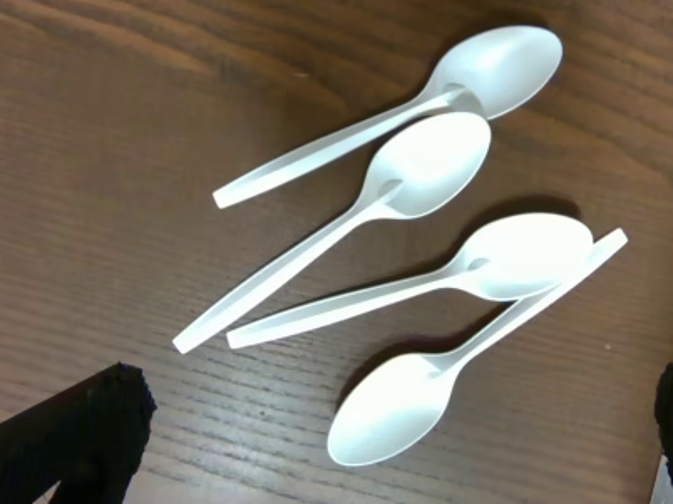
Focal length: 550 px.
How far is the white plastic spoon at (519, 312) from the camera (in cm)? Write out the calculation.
Real size ≈ 17.0 cm
Opposite edges: (330, 455), (623, 235)
Size in pixels = √((623 - 330)² + (455 - 235)²) = 366 px
Distance from the camera = focal length · real size / size in pixels = 550 · 17.0 / 366 = 25.5 cm
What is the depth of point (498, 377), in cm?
25.7
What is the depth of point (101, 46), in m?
0.239
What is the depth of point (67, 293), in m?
0.237
